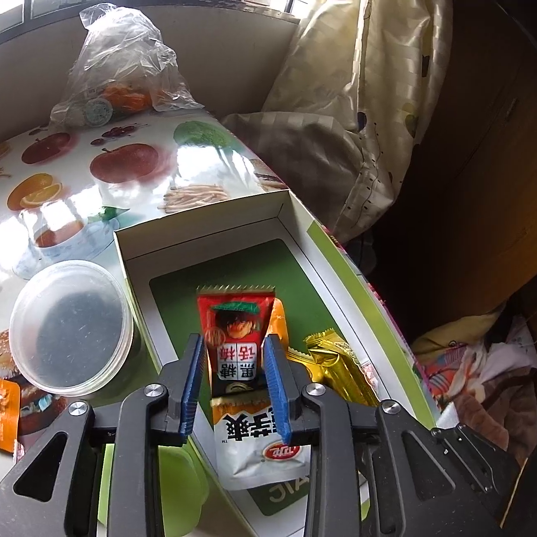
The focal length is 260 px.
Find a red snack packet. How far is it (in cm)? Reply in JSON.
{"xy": [234, 316], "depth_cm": 12.5}
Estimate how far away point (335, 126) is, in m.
0.430
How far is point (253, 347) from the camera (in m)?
0.122
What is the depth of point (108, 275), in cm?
11.6
